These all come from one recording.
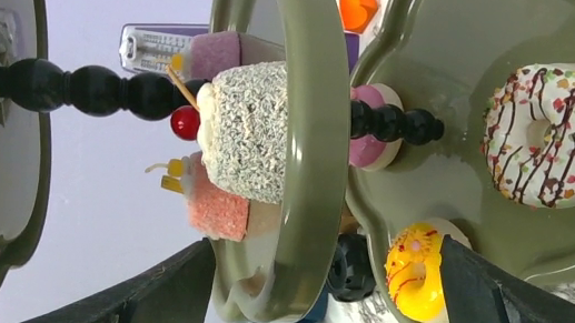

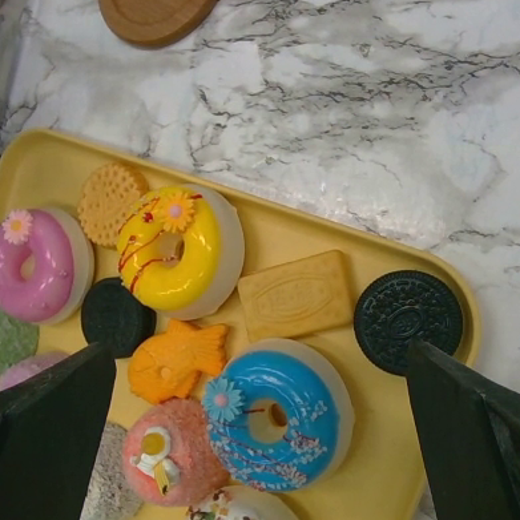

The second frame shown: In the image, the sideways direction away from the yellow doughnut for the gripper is right.
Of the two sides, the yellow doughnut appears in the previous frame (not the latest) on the right.
